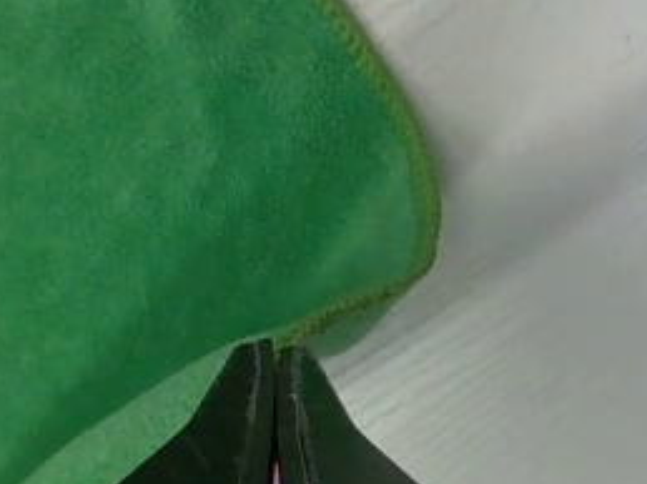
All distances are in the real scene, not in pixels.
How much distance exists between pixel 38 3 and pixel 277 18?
0.063 meters

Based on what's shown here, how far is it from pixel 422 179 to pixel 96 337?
0.103 meters

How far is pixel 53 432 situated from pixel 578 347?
15.2cm

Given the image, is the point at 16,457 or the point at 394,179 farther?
the point at 16,457

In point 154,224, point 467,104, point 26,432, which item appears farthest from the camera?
point 26,432

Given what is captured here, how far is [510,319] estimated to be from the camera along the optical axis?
0.244 metres

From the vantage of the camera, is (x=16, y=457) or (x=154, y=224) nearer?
(x=154, y=224)

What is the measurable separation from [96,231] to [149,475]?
17.9 centimetres

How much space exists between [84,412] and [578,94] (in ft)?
0.532

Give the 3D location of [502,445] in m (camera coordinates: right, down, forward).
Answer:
(0.046, 0.052, 0.255)

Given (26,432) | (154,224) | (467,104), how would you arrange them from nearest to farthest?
1. (467,104)
2. (154,224)
3. (26,432)

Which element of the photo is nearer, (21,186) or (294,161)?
(294,161)

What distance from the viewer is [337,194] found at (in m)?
0.245

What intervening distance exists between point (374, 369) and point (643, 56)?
0.331 ft

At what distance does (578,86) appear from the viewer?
0.738 feet

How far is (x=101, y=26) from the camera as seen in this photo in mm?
248

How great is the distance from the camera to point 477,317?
24.6cm

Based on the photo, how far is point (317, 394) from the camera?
0.392 ft

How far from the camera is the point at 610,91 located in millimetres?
224

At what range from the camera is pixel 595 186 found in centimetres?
23.0

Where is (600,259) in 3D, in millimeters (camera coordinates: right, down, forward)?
(65, 4, 235)

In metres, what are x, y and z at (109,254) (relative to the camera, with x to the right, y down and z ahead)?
(-0.058, 0.003, 0.266)

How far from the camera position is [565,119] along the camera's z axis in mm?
227
